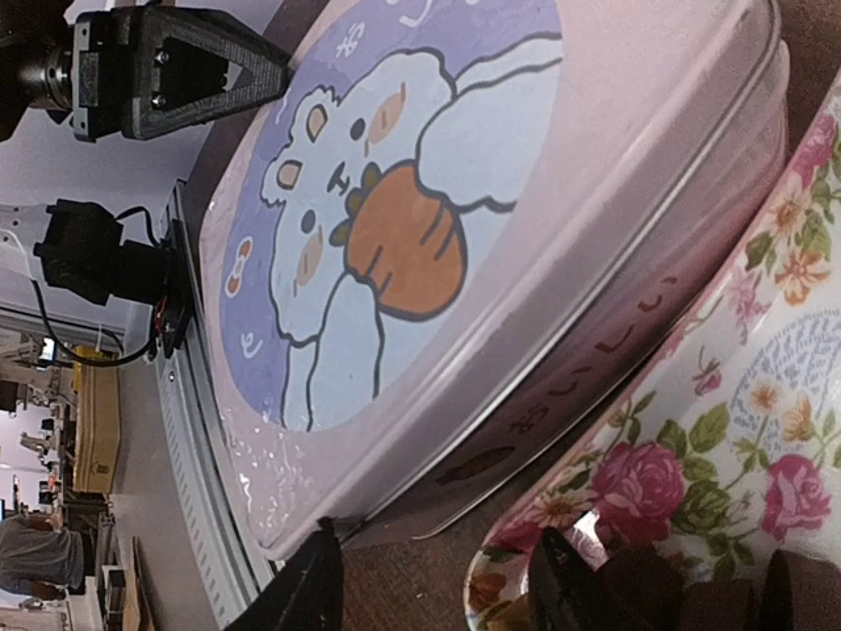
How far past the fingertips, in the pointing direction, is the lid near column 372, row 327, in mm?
22
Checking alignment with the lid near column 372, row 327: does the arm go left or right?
left
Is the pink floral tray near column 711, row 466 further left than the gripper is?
No
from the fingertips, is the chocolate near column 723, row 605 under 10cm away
Yes
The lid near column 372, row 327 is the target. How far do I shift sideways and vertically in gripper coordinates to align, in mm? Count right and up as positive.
[-13, 46]
